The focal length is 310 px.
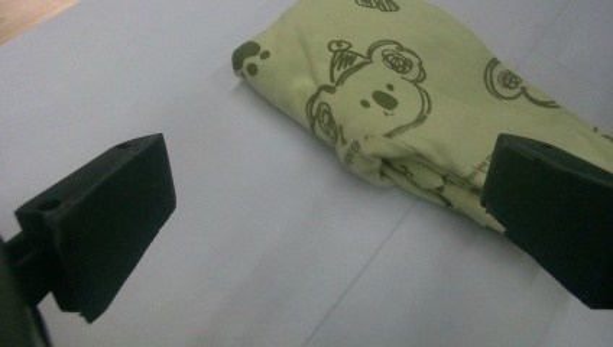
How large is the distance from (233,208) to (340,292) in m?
0.078

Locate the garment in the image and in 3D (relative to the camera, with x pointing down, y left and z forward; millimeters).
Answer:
(405, 94), at (-48, -60, 190)

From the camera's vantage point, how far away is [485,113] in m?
0.193

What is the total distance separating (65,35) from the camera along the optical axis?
0.782 ft

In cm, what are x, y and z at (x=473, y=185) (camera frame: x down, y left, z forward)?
(0.6, -8.8, 16.6)

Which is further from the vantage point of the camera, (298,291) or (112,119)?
(112,119)

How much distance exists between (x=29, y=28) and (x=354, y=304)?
339mm

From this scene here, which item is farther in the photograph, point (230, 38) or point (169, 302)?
point (230, 38)

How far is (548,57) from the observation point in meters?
0.246

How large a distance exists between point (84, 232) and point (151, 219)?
0.063ft

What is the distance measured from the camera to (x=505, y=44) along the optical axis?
0.250m

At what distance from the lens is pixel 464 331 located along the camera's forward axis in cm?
16.4

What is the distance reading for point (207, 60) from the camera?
233 millimetres

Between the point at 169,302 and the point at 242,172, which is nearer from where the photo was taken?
the point at 169,302

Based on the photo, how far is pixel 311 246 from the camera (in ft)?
0.589

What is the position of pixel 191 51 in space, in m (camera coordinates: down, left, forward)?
(-0.093, 0.087, 0.236)

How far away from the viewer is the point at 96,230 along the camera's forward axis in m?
0.062

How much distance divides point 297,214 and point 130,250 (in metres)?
0.121
